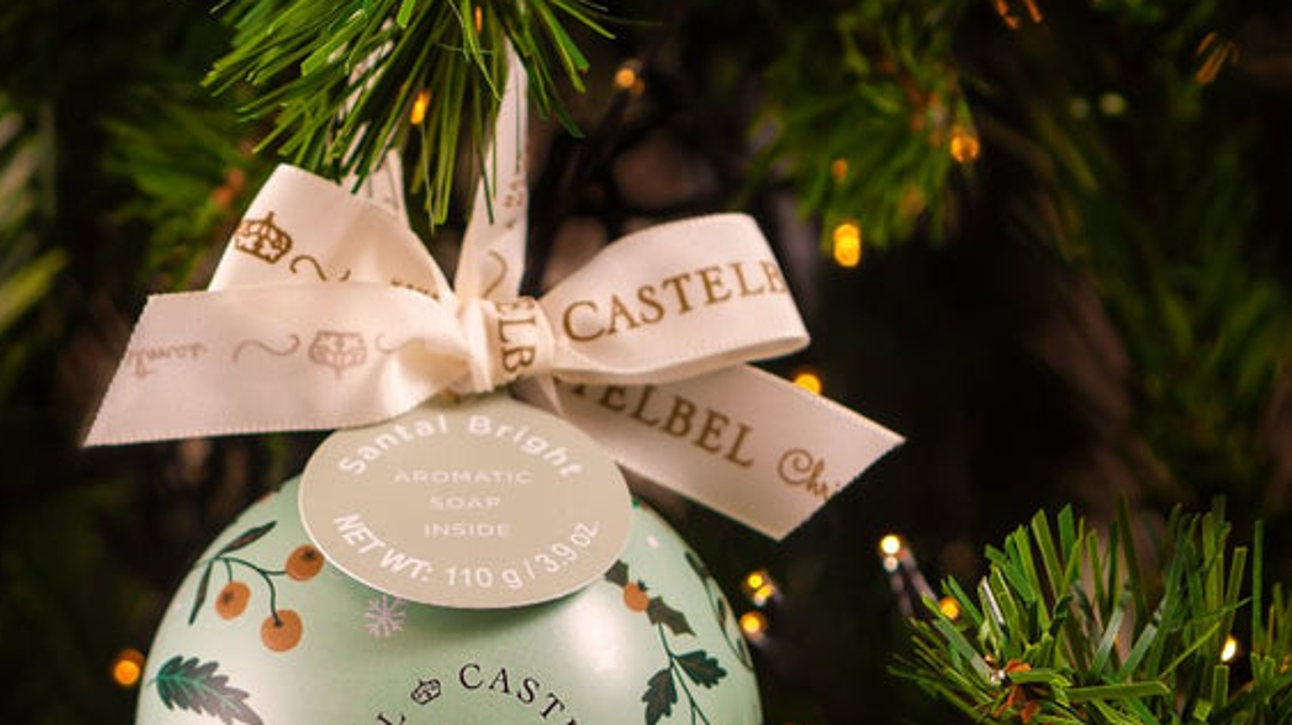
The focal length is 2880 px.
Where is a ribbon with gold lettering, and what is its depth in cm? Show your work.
Position in the image: (478, 333)
Edges: (154, 299), (898, 437)
Apparent span = sqrt((898 - 154)**2 + (437 - 299)**2) = 757 px
Physical span ~ 11.4 cm
Depth = focal length * physical span / apparent span = 2880 * 11.4 / 757 = 43.4 cm
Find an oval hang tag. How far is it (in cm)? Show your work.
Position in the image: (467, 503)
Edges: (301, 499), (627, 510)
Apparent span = sqrt((627 - 301)**2 + (510 - 499)**2) = 326 px
Physical span ~ 4.6 cm
Depth = focal length * physical span / apparent span = 2880 * 4.6 / 326 = 40.6 cm
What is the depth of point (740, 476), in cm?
44.8
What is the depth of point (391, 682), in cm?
40.0
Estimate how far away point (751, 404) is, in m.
0.445
